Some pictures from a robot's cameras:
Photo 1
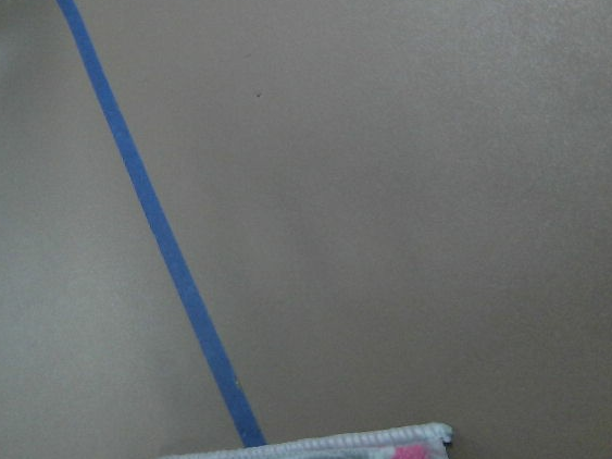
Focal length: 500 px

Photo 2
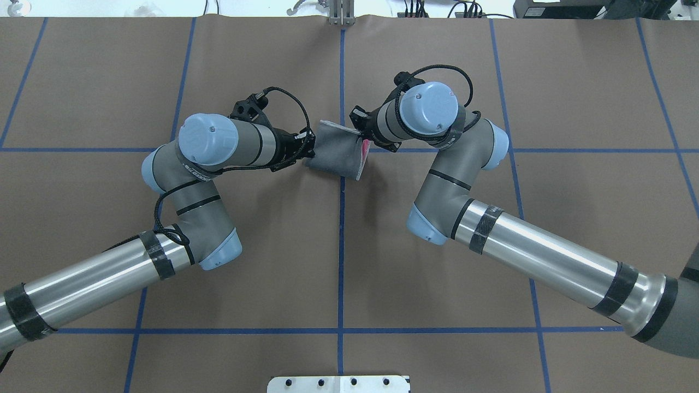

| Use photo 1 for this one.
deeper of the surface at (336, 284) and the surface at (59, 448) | surface at (59, 448) |
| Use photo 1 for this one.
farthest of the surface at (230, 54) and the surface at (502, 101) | surface at (230, 54) |
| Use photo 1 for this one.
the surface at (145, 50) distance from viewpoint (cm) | 26.3 |
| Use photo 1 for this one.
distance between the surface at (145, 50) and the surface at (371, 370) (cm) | 19.7 |
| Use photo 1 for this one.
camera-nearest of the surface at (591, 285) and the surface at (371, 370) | surface at (591, 285) |
